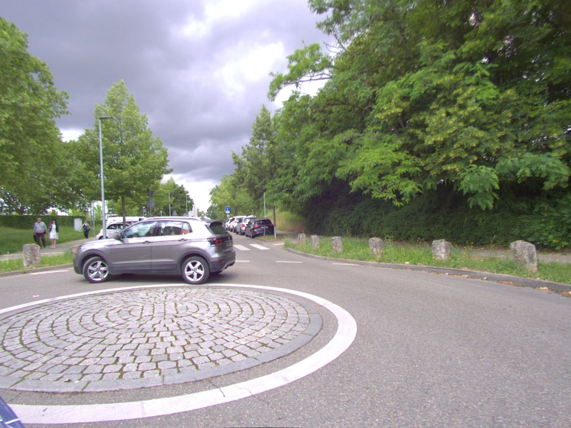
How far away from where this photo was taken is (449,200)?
14955 millimetres

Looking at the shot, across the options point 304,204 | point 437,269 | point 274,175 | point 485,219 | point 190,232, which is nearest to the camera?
point 190,232

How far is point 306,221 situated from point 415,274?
1989cm

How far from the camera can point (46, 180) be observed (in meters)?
45.3

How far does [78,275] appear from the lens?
8902mm

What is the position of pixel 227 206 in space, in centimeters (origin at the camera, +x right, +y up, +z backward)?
(-864, 104, -5256)

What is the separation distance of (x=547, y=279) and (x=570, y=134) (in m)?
5.43

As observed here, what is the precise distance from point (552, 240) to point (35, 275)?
14638 millimetres

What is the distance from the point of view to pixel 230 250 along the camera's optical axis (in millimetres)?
8322

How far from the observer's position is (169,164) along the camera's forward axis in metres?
21.1

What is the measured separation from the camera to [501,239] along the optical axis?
12.3 metres

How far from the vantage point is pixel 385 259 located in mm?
11184

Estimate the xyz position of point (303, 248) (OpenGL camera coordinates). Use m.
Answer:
(0.77, -1.44, -15.28)

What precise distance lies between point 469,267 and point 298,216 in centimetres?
2385

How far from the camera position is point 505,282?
7688 mm

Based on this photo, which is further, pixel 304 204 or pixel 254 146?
pixel 304 204

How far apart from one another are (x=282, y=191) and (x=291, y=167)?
158cm

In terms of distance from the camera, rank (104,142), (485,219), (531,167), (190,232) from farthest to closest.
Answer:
(104,142) → (485,219) → (531,167) → (190,232)

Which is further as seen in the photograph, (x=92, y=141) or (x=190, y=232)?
(x=92, y=141)

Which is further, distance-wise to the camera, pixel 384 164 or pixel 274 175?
pixel 274 175

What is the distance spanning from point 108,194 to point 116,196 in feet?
2.04

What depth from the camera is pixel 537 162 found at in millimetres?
9658

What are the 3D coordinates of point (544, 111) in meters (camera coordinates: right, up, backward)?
(7.64, 2.96, -10.98)
